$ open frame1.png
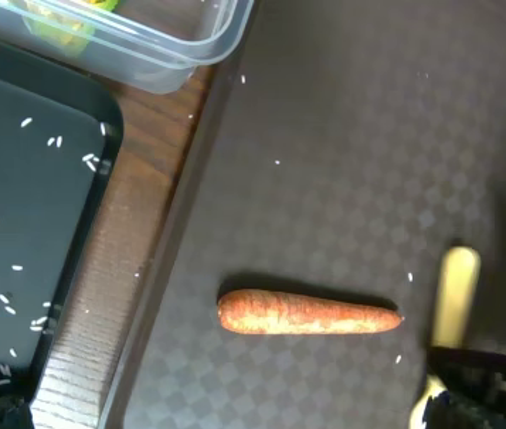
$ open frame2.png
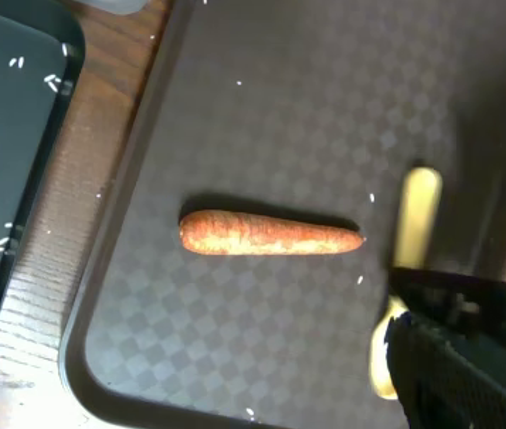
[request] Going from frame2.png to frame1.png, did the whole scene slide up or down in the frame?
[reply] Down
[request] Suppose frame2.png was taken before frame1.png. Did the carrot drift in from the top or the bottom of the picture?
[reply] The top
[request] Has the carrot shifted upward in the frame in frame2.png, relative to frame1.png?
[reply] Yes
